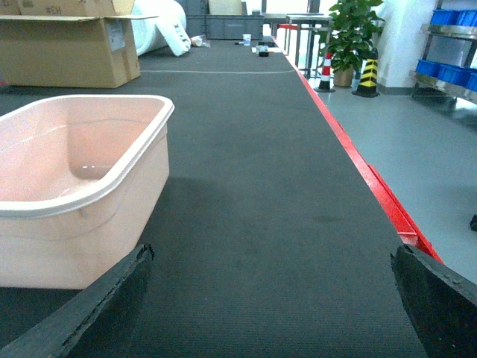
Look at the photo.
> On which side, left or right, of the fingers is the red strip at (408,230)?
Right
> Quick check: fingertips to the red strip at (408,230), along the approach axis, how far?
~27.7 cm
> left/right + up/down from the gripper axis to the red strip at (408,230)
Right by 23.3 cm / down by 21.1 cm
